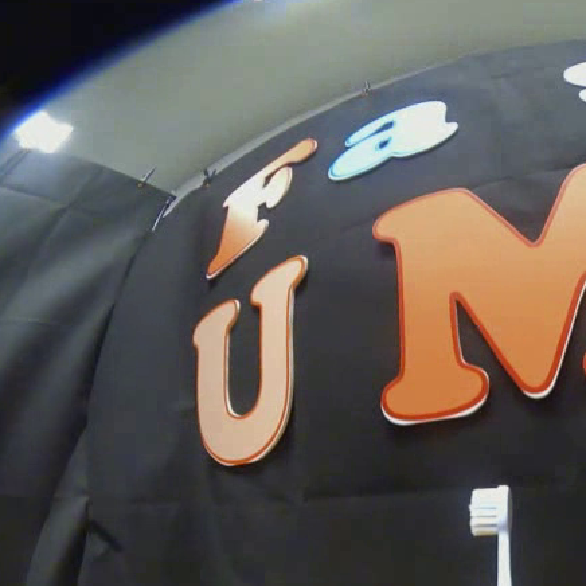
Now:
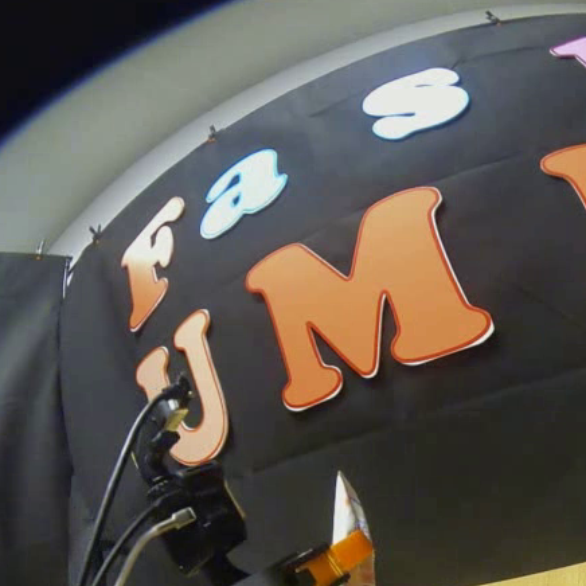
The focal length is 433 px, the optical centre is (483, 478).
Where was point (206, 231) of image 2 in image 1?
[336, 173]
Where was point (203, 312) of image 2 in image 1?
[301, 260]
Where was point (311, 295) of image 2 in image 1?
[469, 256]
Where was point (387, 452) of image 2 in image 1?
[534, 520]
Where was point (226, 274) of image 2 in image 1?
[349, 218]
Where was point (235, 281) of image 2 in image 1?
[360, 226]
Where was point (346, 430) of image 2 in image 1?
[471, 473]
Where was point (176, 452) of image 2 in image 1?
[210, 439]
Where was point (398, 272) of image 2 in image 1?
out of view
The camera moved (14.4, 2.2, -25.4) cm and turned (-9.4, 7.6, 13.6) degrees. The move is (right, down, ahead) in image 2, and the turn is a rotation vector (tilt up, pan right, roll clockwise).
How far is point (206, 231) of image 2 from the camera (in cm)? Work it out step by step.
In image 1: (336, 173)
Lens distortion: too large to triangulate
Estimated depth ≈ 63.3 cm
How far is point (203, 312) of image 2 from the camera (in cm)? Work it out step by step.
In image 1: (301, 260)
Lens distortion: too large to triangulate
Estimated depth ≈ 67.4 cm
